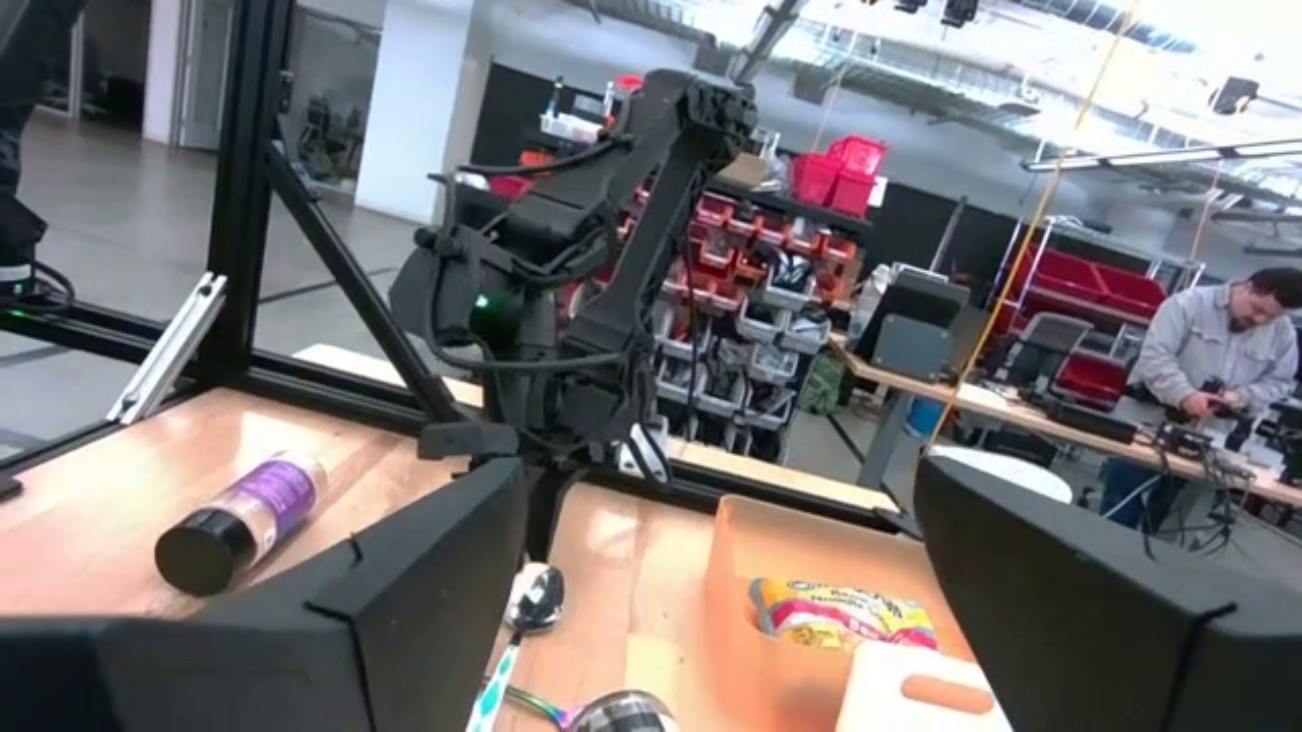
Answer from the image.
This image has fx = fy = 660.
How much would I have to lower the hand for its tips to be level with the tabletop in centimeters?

25.2 centimetres.

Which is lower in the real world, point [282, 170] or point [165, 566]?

Point [165, 566].

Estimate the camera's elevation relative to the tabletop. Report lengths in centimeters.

29.5 centimetres.

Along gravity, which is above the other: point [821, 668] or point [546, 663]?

Point [821, 668].

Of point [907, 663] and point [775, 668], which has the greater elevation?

Point [907, 663].

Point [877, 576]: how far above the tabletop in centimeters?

3.0 centimetres.

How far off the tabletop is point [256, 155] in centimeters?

21.7 centimetres.

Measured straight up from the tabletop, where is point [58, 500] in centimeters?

0.0 centimetres.

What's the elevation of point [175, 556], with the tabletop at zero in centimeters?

2.6 centimetres.

